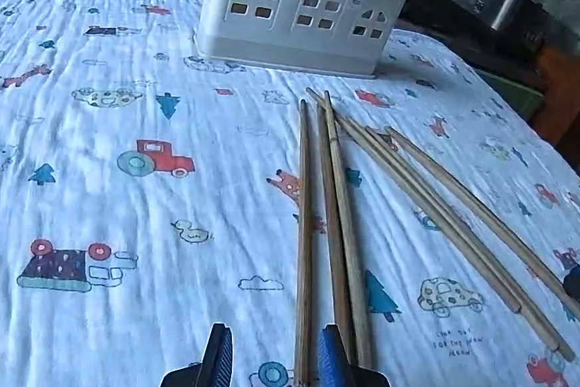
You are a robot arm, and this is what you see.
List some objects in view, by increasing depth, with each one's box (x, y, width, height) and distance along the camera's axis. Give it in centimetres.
wooden chopstick: [317, 105, 39, 259], 19.7 cm
wooden chopstick: [324, 91, 50, 277], 21.3 cm

